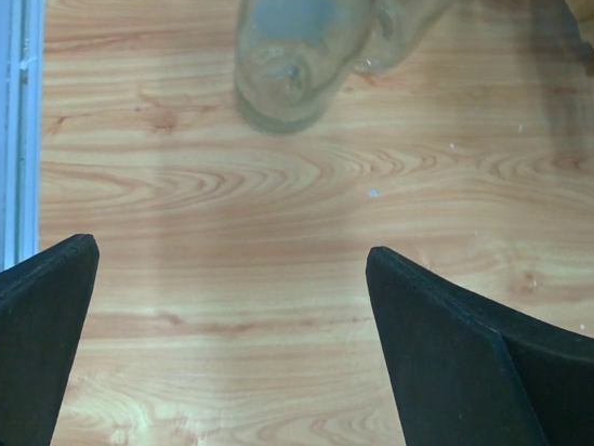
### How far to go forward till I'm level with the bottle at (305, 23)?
15.1 cm from the fingertips.

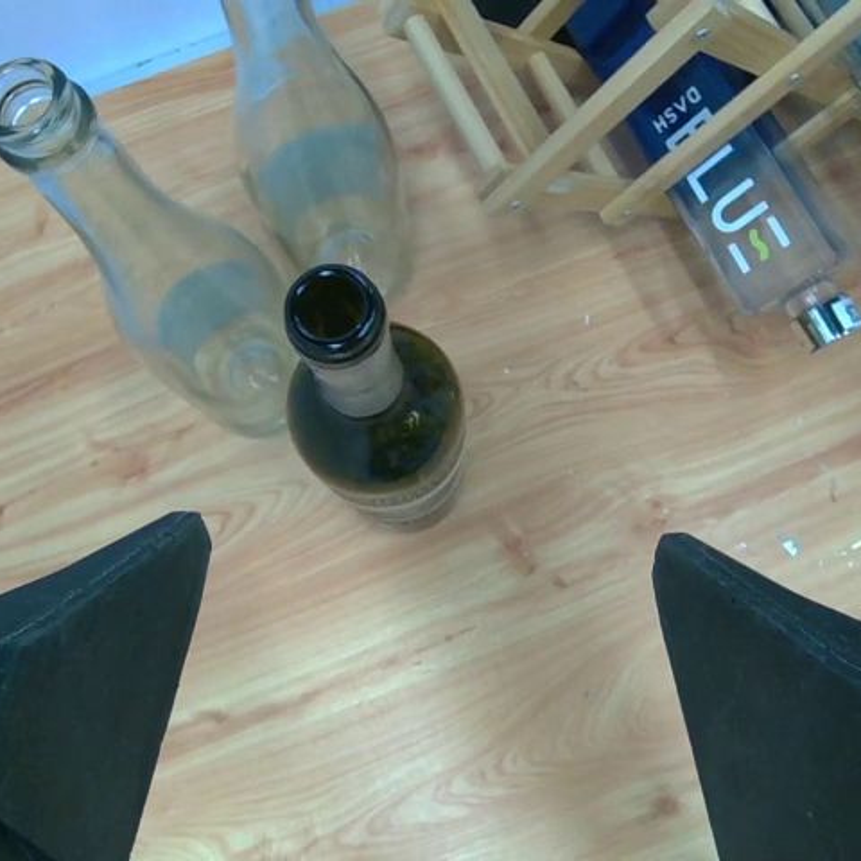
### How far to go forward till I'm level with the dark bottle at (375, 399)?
9.6 cm from the fingertips.

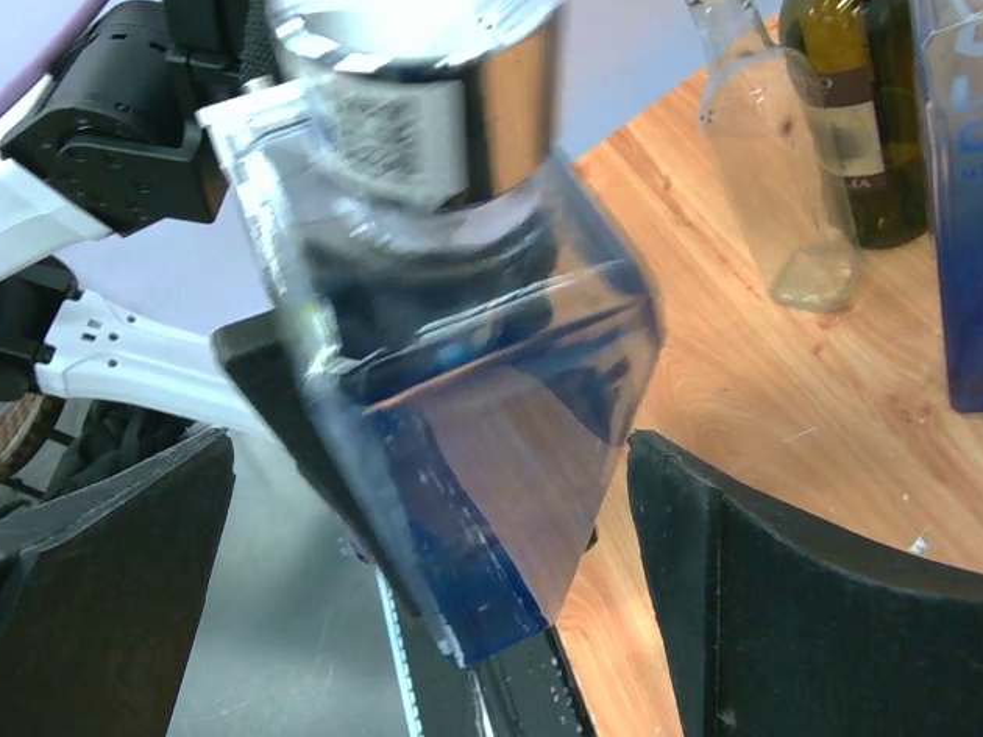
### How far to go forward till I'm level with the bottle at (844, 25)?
27.7 cm from the fingertips.

